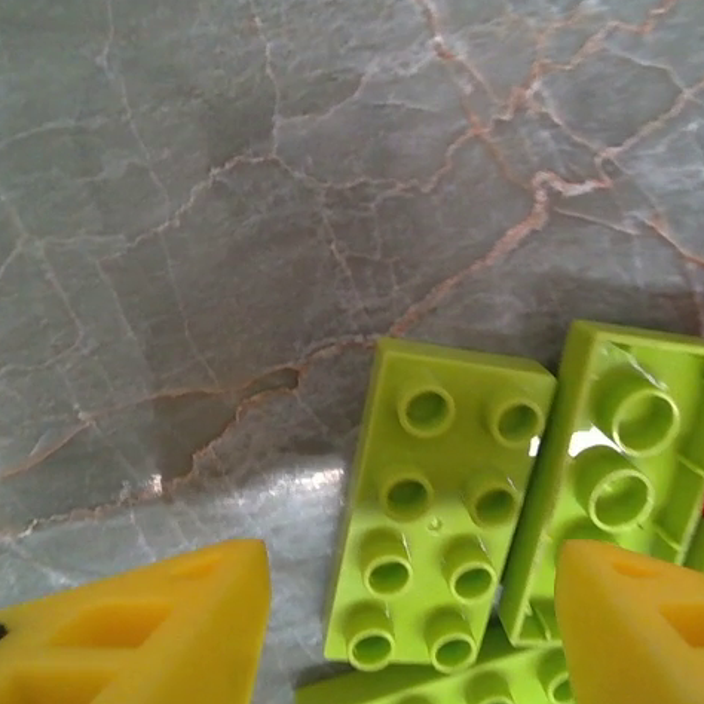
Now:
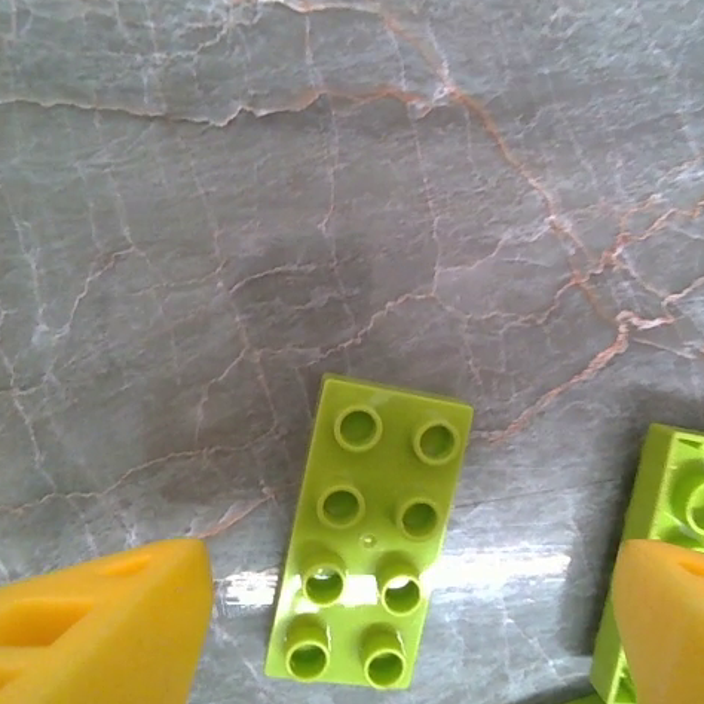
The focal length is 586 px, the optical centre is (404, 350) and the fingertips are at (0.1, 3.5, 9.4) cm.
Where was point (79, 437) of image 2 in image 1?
out of view
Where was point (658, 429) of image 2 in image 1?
[579, 329]
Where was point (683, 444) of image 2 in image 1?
[612, 347]
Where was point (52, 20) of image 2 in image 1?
out of view
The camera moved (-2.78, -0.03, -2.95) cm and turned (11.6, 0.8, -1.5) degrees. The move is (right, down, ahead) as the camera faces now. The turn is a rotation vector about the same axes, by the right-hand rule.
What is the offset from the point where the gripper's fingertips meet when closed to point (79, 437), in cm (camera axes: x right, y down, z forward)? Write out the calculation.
Match in image 1: out of view, so can't triangulate
Estimated depth ≈ 11.7 cm
Right of the camera = (x − centre x) × depth / focal length = (79 − 404) × 11.7 / 586 = -6.5 cm
Down from the camera = (y − centre y) × depth / focal length = (437 − 350) × 11.7 / 586 = 1.7 cm
From the fingertips = (right, down, depth) − fingertips = (-6.5, 1.7, 11.7) − (0.1, 3.5, 9.4) = (-6.6, -1.8, 2.3) cm
Between the fingers? no
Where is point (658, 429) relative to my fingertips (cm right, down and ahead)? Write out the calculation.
Match in image 1: (579, 329)
Lens distortion: small
With the camera's turn undone = (579, 329) rotated by (-11.6, -0.8, 1.5) degrees = (571, 453)
Shift in x = 571 − 658 = -87 px
Pixels from centre = 571 − 404 = 167 px
Depth = (focal length × move right − pixels from centre × move ahead) / shift = (586 × (-2.78) − 167 × (-2.95)) / (-87) = (-1629.08 − (-492.65)) / (-87) = -1136.43 / (-87) = 13.1 cm
Right of the camera = (x − centre x) × depth / focal length = (658 − 404) × 13.1 / 586 = 5.7 cm
Down from the camera = (y − centre y) × depth / focal length = (429 − 350) × 13.1 / 586 = 1.8 cm
From the fingertips = (right, down, depth) − fingertips = (5.7, 1.8, 13.1) − (0.1, 3.5, 9.4) = (5.6, -1.7, 3.7) cm
Between the fingers? no
